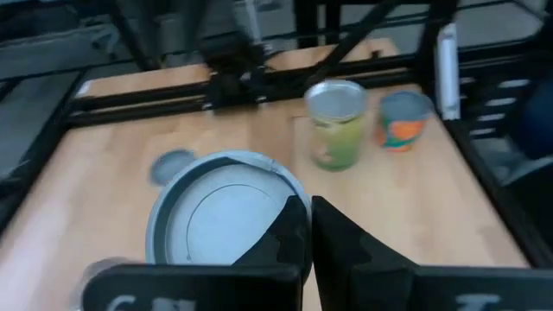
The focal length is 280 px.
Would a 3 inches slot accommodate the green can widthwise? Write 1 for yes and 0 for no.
1
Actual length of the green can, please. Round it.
I'd put the green can at 5 inches.
